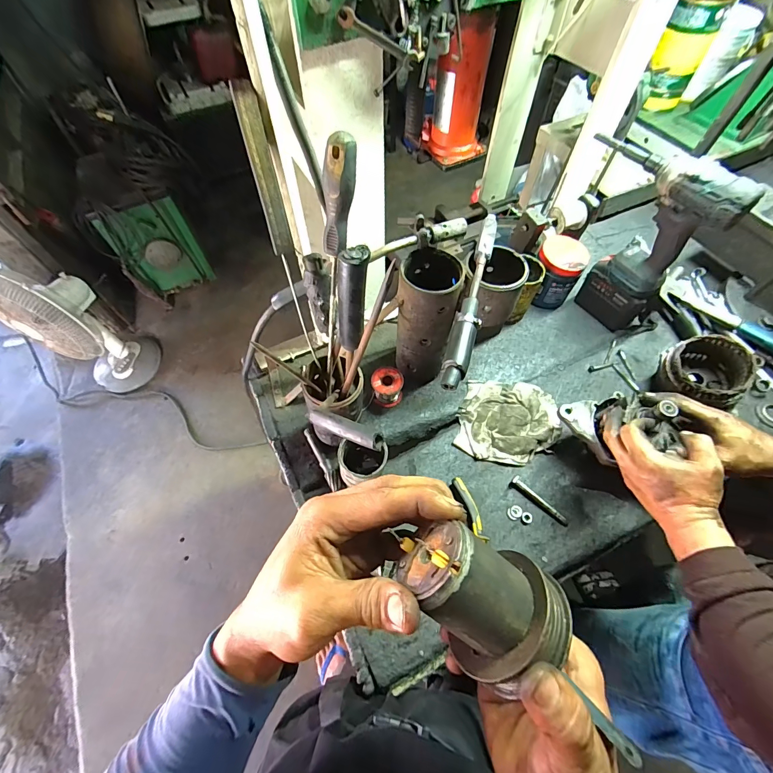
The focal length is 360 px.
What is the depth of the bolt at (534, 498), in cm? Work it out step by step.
Endpoints: (511, 479), (566, 527)
Physical size ≈ 11.5 cm
Size in pixels = sqrt((566 - 511)^2 + (527 - 479)^2) = 73 px
Distance = focal length * physical size / size in pixels = 360 * 11.5 / 73 = 56.7 cm
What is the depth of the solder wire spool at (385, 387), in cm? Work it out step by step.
Endpoints: (387, 366), (387, 408)
Physical size ≈ 7.3 cm
Size in pixels = 408 - 366 = 42 px
Distance = focal length * physical size / size in pixels = 360 * 7.3 / 42 = 62.6 cm
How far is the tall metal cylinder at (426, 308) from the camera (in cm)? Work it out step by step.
Endpoints: (437, 248), (410, 384)
Physical size ≈ 22.5 cm
Size in pixels = sqrt((437 - 410)^2 + (384 - 248)^2) = 139 px
Distance = focal length * physical size / size in pixels = 360 * 22.5 / 139 = 58.3 cm
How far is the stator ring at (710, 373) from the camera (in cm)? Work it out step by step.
Endpoints: (661, 355), (754, 380)
Physical size ≈ 16.1 cm
Size in pixels = sqrt((754 - 661)^2 + (380 - 355)^2) = 96 px
Distance = focal length * physical size / size in pixels = 360 * 16.1 / 96 = 60.4 cm
